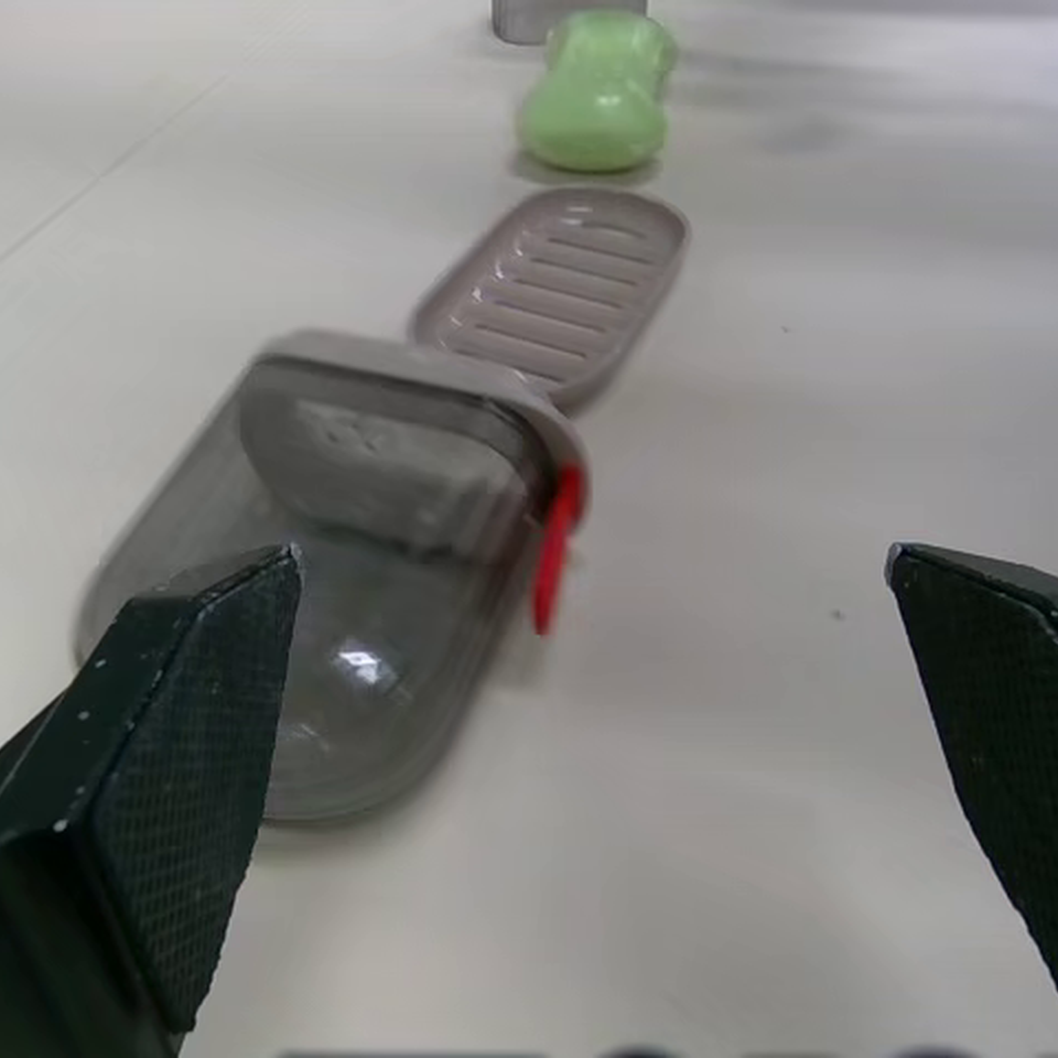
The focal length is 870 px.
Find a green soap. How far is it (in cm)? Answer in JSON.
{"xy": [594, 115], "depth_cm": 29.2}
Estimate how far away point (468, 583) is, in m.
0.167
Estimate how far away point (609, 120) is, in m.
0.293
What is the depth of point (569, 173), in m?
0.313
